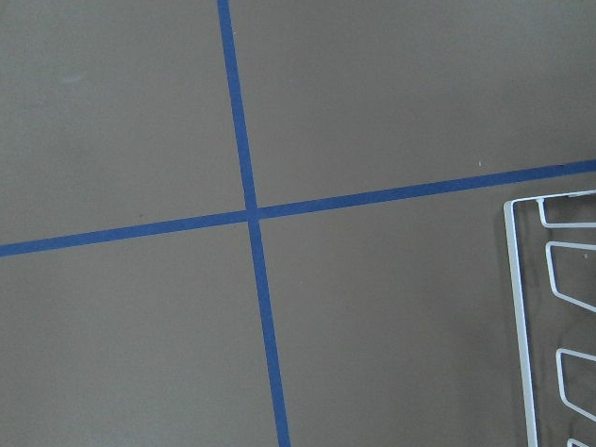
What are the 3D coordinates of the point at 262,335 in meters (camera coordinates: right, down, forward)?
(-0.031, 0.098, 0.382)

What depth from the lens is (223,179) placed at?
15.20 inches

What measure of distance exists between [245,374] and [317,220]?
149 millimetres

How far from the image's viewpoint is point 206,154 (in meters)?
0.387

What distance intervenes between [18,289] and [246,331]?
21.0 centimetres

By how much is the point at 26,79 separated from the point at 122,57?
9.0cm

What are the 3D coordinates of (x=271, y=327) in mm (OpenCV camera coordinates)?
(-23, 91, 382)

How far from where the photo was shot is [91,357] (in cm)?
38.9

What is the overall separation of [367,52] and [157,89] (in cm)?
18.7

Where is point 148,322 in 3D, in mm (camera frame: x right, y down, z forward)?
(-132, 87, 387)

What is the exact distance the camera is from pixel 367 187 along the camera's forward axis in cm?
38.1

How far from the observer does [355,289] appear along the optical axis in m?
0.379

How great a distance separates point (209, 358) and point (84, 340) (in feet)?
0.374

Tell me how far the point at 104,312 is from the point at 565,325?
1.313 feet

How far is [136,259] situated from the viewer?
1.275ft

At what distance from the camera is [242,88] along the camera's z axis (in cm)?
38.7

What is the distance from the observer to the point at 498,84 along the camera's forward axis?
1.239 ft

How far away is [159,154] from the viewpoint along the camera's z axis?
1.275 feet
